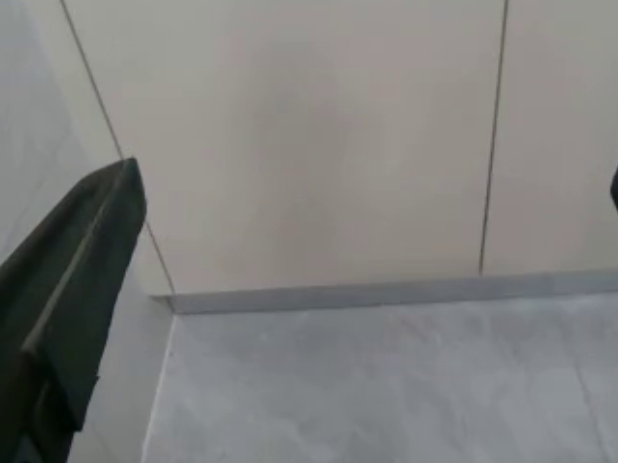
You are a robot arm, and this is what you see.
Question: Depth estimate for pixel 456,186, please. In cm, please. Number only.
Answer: 69.6

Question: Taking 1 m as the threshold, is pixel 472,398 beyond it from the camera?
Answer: No

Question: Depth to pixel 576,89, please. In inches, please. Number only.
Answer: 24.0

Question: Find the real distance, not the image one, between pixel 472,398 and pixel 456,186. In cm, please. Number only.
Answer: 28.7

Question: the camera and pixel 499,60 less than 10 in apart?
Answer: No

